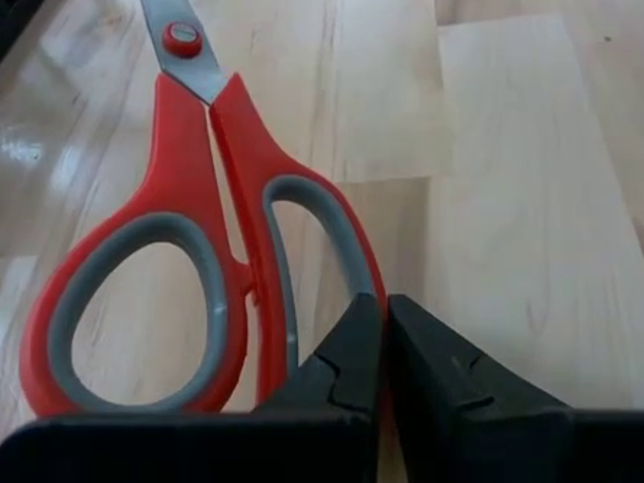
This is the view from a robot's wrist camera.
(1) Quick check: how far is the spot at (198, 258) from the spot at (473, 142)?
a: 263 millimeters b: 84 millimeters c: 149 millimeters
Solution: b
(2) Quick check: how far is the spot at (91, 363) from the spot at (371, 164)?
a: 96 millimeters b: 164 millimeters c: 56 millimeters
Solution: a
(3) Quick check: how far is the spot at (476, 61) from the spot at (349, 253)?
a: 49 millimeters b: 28 millimeters c: 85 millimeters
Solution: c
(4) What is the depth value of the spot at (371, 164)?
a: 140 millimeters b: 75 millimeters
Solution: a
(5) is the spot at (476, 61) more distant from the lens than the spot at (346, 232)
a: Yes b: No
Solution: a
(6) Is it the case that the spot at (473, 142) lies farther from the camera than the spot at (198, 258)?
a: No b: Yes
Solution: b
(7) Please report the distance between the lens and the spot at (91, 363).
a: 130 millimeters b: 65 millimeters
Solution: a
